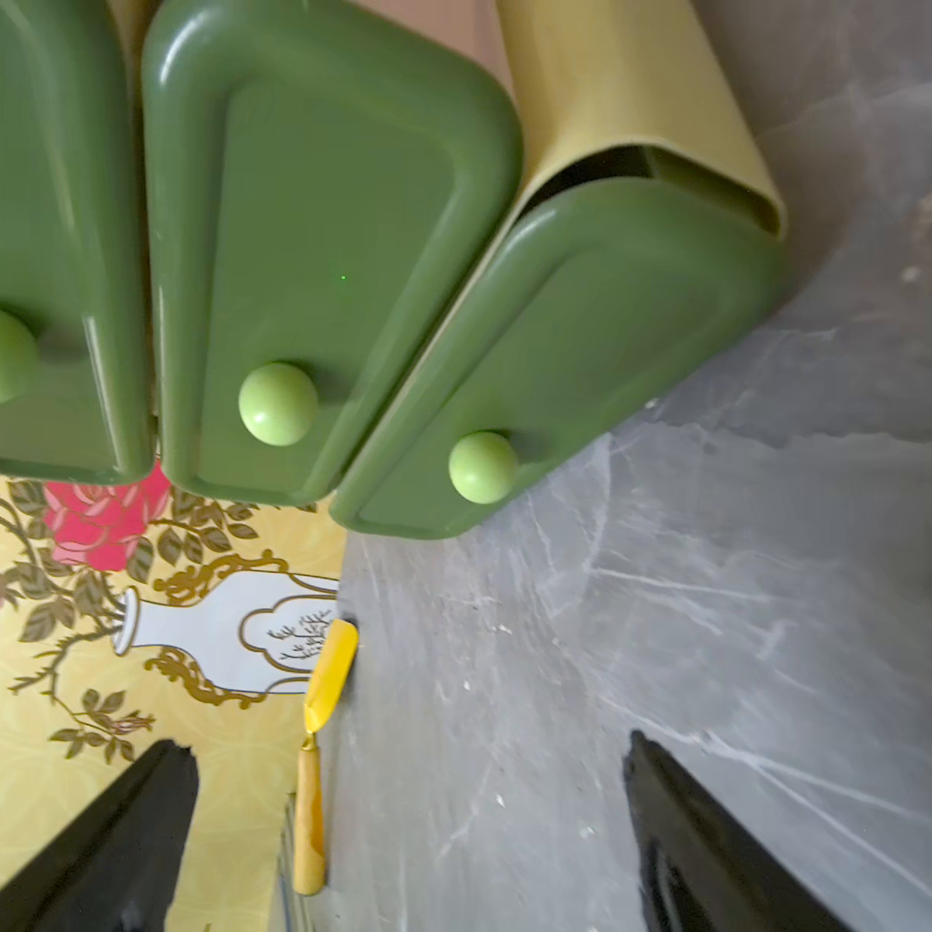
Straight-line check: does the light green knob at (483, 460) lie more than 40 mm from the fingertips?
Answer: yes
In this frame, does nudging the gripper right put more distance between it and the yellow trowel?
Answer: yes
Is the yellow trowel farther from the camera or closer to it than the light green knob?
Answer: farther
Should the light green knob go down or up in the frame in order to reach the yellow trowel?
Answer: down
